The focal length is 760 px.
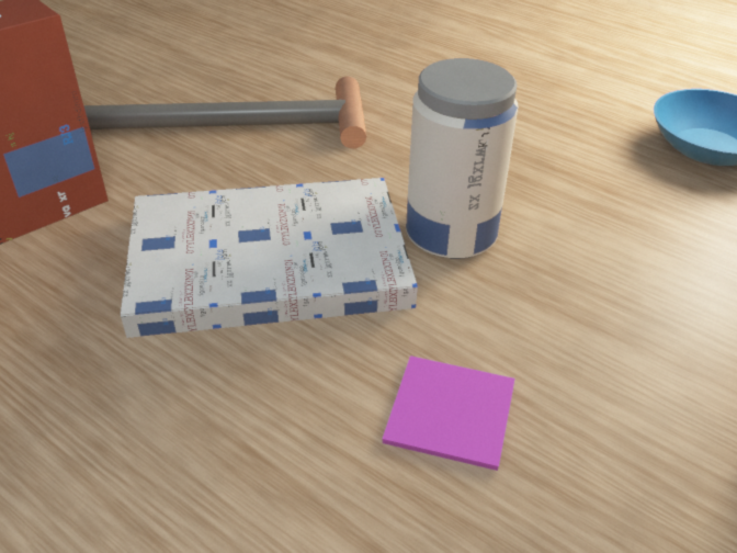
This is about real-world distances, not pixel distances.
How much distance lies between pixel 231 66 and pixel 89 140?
0.303m

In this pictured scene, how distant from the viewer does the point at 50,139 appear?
640mm

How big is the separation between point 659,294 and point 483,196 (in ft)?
0.555

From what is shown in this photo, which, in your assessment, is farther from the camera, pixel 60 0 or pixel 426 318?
pixel 60 0

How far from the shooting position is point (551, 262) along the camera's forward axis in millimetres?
650

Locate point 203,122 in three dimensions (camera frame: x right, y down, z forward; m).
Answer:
(-0.173, -0.162, 0.799)

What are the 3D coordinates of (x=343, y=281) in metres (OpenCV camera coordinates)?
(-0.019, 0.004, 0.592)

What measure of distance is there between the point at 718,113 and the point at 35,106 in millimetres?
684

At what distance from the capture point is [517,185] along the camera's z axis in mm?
737

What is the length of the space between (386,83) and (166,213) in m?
0.354

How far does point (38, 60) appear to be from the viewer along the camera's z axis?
59.9 centimetres

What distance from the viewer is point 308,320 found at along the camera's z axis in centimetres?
59.2

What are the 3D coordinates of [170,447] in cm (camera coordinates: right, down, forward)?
(-13.0, 11.2, 50.2)

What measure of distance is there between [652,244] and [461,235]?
7.17 inches

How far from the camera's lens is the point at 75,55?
3.075 feet

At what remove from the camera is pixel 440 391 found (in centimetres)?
53.3

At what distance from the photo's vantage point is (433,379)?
0.542 metres

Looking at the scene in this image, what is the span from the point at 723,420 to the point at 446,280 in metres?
0.234

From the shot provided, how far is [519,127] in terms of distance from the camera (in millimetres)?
822
